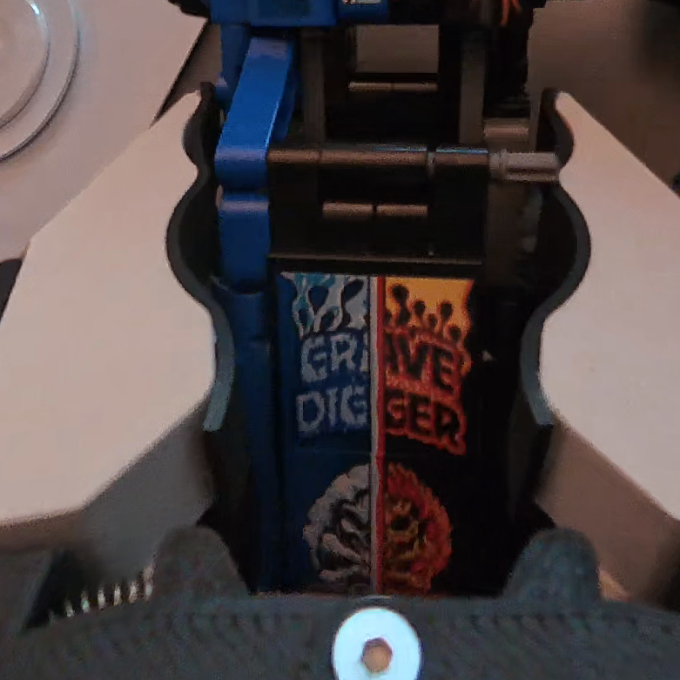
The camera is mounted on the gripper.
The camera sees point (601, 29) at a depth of 19.1 cm.
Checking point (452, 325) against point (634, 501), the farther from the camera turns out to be point (452, 325).
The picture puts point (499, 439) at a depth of 11.5 cm.
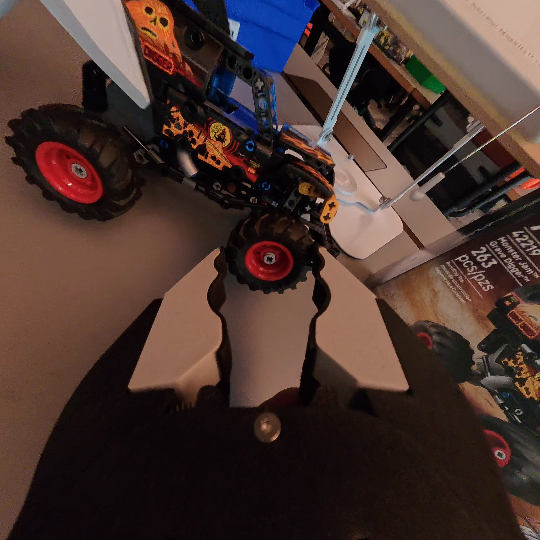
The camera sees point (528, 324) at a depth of 13.5 cm.
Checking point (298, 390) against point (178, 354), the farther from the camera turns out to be point (298, 390).
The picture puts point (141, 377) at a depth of 6.3 cm.
